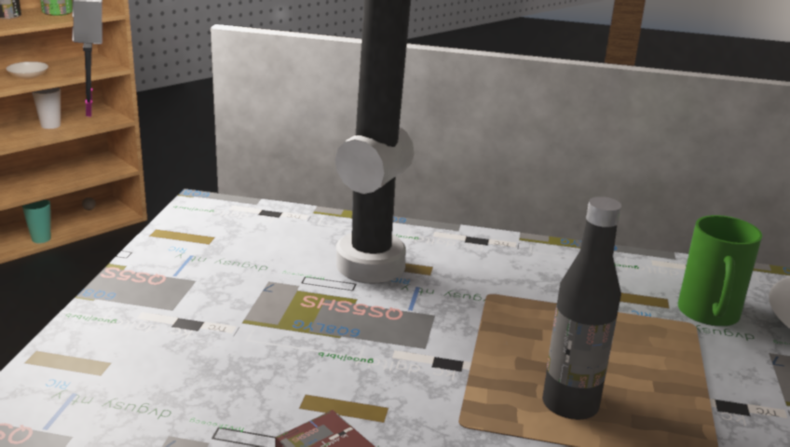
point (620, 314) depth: 1.085 m
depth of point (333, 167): 1.471 m
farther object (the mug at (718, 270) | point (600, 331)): the mug at (718, 270)
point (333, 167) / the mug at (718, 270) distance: 0.666 m
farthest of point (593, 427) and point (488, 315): point (488, 315)
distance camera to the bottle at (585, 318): 0.844 m
